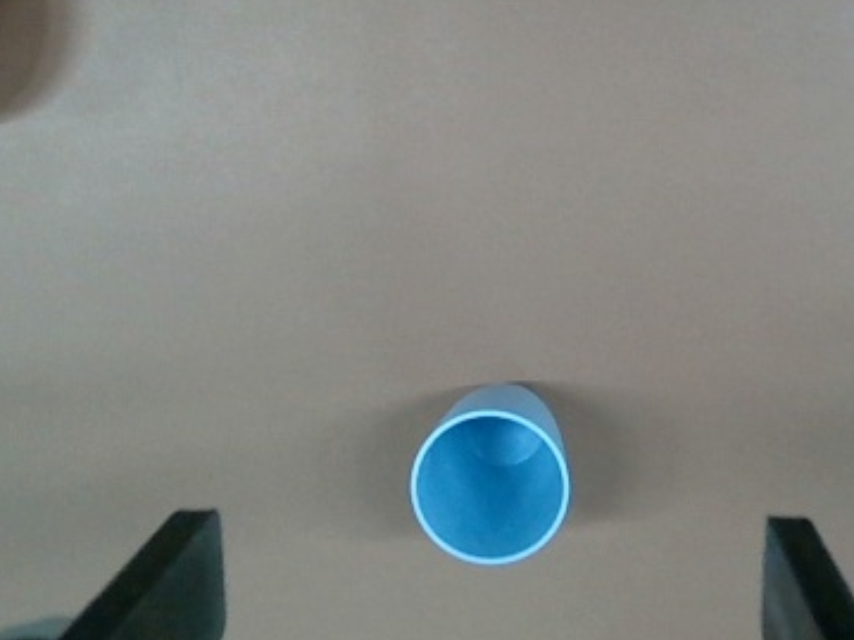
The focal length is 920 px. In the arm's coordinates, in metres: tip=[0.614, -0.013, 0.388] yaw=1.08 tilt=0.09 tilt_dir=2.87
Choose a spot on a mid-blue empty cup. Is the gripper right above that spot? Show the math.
Mid-blue empty cup: at (493, 484)
Going straight down, the gripper lands at: (551, 286)
Offset right in the picture: about -0.035 m
Offset up in the picture: about -0.113 m
Picture right, in the arm's axes = (cos(yaw), sin(yaw)) = (cos(1.08), sin(1.08)) = (0.471, 0.882)
Picture up, in the arm's axes = (-sin(yaw), cos(yaw)) = (-0.882, 0.471)
Move = offset right * picture right + offset up * picture up = -0.035 * (0.471, 0.882) + (-0.113) * (-0.882, 0.471) = (0.083, -0.084) m
Goal = tip + move = (0.614, -0.013) + (0.083, -0.084) = (0.697, -0.097) m
Distance to move = sqrt(0.083^2 + (-0.084)^2) = 0.118 m
Lined up (within 0.02 m)? 0.118 >= 0.02, so no
